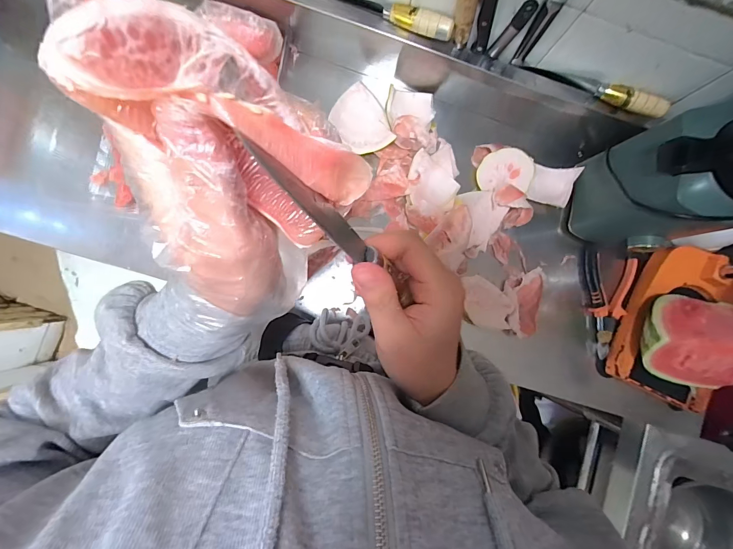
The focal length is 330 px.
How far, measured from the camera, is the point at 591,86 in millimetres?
479

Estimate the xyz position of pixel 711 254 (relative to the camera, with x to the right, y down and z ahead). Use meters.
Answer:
(0.570, -0.032, 0.552)

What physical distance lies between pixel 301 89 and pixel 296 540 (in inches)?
25.30

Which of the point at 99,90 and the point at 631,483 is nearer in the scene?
the point at 99,90

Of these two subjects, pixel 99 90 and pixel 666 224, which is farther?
pixel 666 224

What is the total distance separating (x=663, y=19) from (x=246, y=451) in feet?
1.915

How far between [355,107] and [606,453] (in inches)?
33.05

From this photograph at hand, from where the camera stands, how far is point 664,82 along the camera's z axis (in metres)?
0.451

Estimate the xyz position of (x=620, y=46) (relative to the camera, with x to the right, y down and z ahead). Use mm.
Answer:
(321, -287, 422)

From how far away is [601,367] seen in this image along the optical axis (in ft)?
1.870

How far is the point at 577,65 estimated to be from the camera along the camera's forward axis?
0.464 meters

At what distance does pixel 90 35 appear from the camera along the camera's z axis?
10.0cm

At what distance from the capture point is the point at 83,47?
10.0 cm

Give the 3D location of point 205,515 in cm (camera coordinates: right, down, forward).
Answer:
(-6.5, 9.8, 13.6)

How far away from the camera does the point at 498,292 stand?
0.532 m

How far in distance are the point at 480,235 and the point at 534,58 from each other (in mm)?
256

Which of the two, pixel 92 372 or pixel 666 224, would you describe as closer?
pixel 92 372

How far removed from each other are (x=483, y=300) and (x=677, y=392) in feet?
1.170

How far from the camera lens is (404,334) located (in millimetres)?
204

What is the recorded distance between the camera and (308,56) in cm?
56.3

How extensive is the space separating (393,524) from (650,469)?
27.38 inches

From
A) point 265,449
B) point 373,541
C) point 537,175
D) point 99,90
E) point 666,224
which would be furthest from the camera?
point 537,175

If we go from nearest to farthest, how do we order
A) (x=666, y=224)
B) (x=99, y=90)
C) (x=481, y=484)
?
(x=99, y=90) < (x=481, y=484) < (x=666, y=224)
